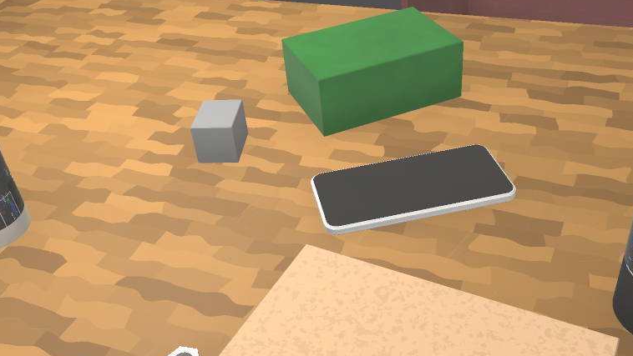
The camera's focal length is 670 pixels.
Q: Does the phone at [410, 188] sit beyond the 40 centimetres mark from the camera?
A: yes
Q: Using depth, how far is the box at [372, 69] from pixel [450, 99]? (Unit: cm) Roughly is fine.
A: ~10 centimetres
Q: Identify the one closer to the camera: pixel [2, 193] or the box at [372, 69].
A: pixel [2, 193]
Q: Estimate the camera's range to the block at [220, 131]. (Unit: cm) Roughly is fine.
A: ~55 centimetres
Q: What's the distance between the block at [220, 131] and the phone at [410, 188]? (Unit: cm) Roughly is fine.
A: ~17 centimetres
